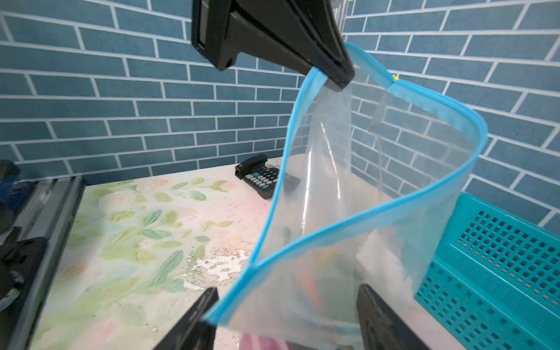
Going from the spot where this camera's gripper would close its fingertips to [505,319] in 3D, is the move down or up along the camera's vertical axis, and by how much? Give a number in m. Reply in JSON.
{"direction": "down", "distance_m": 0.085}

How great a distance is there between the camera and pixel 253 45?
0.369ft

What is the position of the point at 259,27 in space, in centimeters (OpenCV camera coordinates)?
(-1.4, -7.8, 10.6)

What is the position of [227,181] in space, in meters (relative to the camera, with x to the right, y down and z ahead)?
(-0.157, -0.004, 0.538)

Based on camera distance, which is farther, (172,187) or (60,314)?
(172,187)

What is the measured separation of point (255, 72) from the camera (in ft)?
1.937

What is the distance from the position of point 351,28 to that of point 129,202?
0.773 m

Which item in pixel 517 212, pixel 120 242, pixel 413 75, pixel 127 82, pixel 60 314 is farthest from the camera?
pixel 413 75

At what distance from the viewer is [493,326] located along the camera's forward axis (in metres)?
0.226

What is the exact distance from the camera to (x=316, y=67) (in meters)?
0.111

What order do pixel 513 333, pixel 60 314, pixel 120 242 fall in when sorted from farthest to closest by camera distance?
1. pixel 120 242
2. pixel 60 314
3. pixel 513 333

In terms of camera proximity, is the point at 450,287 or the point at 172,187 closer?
the point at 450,287

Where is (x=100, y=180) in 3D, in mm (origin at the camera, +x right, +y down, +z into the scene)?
(-472, -7, 504)

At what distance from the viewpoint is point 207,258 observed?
334mm

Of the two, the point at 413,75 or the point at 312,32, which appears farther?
the point at 413,75

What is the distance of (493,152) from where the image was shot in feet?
1.331

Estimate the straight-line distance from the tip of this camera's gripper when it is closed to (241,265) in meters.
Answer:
0.260

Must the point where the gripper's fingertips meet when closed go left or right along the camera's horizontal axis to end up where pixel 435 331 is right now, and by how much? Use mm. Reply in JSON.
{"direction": "right", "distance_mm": 217}

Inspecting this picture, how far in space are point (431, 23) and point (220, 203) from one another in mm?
625

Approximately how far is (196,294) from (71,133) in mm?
455

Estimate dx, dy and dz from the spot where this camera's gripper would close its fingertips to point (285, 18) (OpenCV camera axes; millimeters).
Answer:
(1, -127, 3)

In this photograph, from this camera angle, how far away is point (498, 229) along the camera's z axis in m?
0.326

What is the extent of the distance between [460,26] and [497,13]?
5.4cm

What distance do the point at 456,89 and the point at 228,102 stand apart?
22.37 inches

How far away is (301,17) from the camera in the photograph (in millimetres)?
98

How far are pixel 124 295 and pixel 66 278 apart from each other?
3.73 inches

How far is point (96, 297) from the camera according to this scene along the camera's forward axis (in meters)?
0.266
